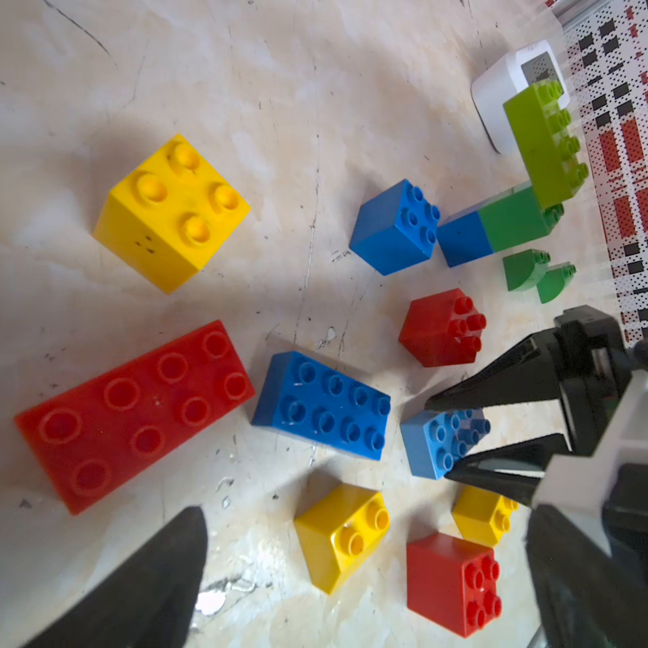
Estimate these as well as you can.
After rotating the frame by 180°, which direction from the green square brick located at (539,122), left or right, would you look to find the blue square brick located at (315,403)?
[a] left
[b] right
b
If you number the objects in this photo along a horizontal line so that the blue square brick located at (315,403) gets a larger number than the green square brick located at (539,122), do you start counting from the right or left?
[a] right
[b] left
a
